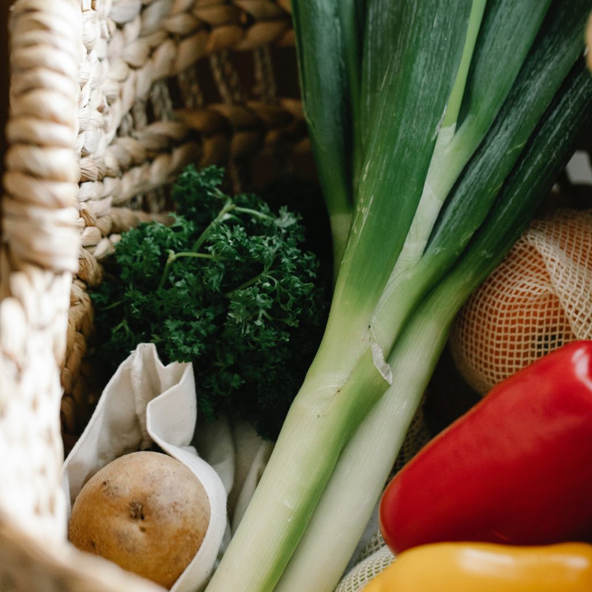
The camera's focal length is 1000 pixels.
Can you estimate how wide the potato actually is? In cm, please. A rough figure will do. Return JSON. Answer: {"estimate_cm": 6}
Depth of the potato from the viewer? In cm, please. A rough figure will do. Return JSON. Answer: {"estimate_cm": 46}
